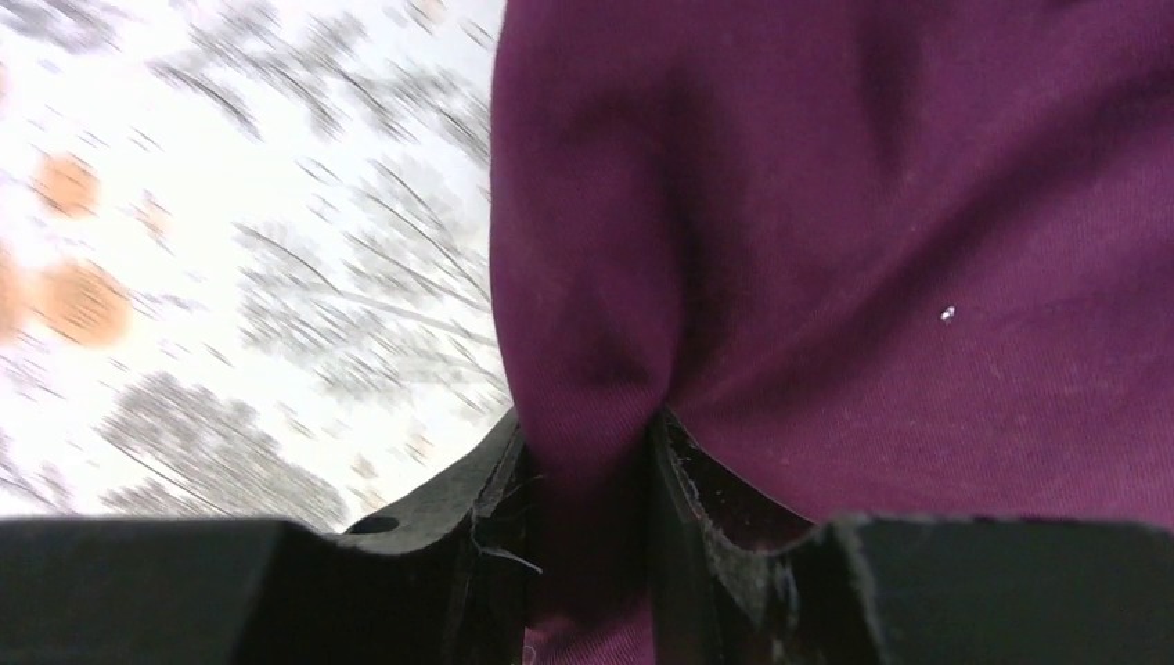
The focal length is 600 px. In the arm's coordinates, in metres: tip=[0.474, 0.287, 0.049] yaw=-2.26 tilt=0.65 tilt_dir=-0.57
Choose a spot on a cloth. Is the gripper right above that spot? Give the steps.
Cloth: pixel (834, 227)
Where the gripper would land: (589, 412)
Offset right in the picture ≈ 0.065 m
Offset up in the picture ≈ 0.044 m
Picture right, in the arm's axes = (cos(yaw), sin(yaw)) = (cos(-2.26), sin(-2.26)) = (-0.636, -0.772)
Picture up, in the arm's axes = (-sin(yaw), cos(yaw)) = (0.772, -0.636)
Move = offset right × picture right + offset up × picture up = 0.065 × (-0.636, -0.772) + 0.044 × (0.772, -0.636) = (-0.007, -0.078) m
Goal = tip + move = (0.474, 0.287) + (-0.007, -0.078) = (0.467, 0.209) m
Length of the move = √((-0.007)² + (-0.078)²) = 0.078 m
Lined up (within 0.02 m)? 0.078 ≥ 0.02, so no
